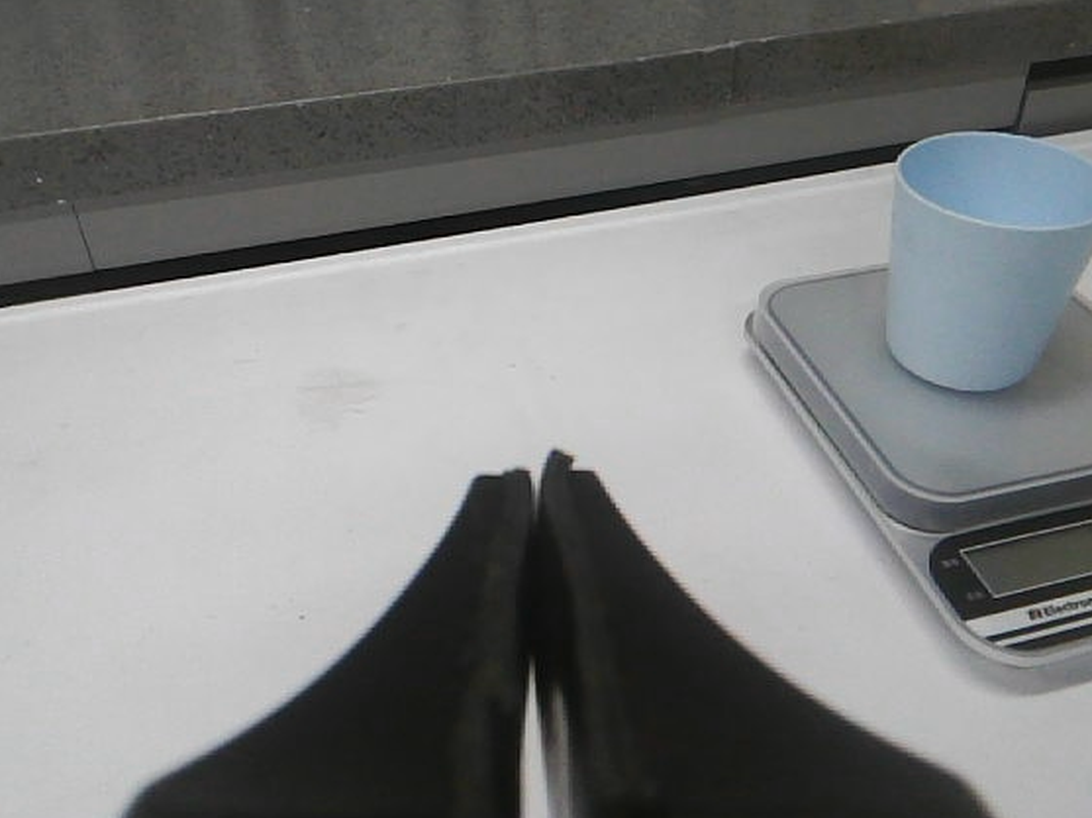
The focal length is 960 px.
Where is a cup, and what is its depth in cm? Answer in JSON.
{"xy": [951, 322], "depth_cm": 37.1}
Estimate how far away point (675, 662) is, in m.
0.075
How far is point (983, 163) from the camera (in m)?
0.393
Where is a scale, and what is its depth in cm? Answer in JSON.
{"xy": [1012, 495], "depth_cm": 35.0}
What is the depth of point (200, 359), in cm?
48.7
